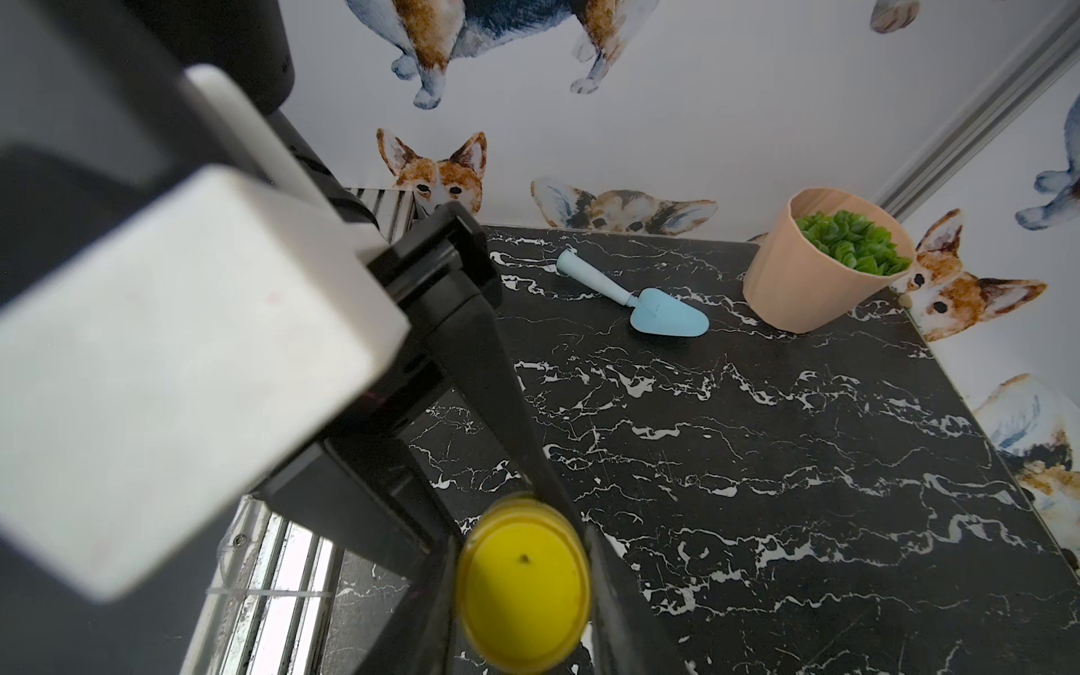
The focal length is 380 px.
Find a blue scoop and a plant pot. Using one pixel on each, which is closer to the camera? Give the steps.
Blue scoop: at (661, 315), depth ≈ 46.4 cm
Plant pot: at (800, 287), depth ≈ 42.0 cm
Depths: 42.0 < 46.4
Closer to the camera: plant pot
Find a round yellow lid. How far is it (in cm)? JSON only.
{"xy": [523, 594], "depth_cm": 8.9}
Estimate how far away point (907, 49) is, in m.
0.411
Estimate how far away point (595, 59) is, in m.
0.421
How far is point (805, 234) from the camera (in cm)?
42.3
